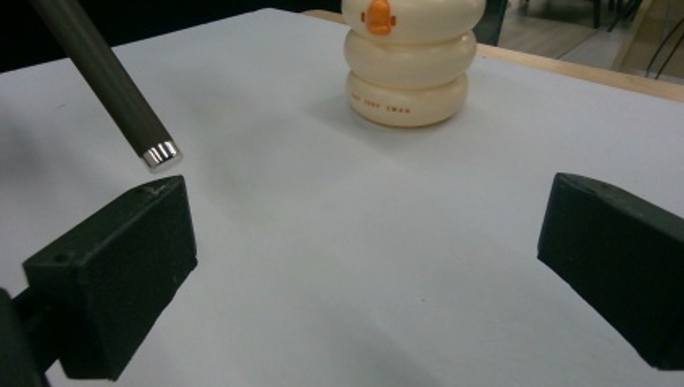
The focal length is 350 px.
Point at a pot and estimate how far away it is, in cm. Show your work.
Location: (408, 62)
Opposite edges: (347, 63), (470, 63)
Apparent size = 470 - 347 = 123 px
Physical size ≈ 9.1 cm
Depth = focal length * physical size / apparent size = 350 * 9.1 / 123 = 25.9 cm
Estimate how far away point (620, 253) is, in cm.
7.0
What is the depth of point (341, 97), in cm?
32.9
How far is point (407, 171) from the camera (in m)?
0.24
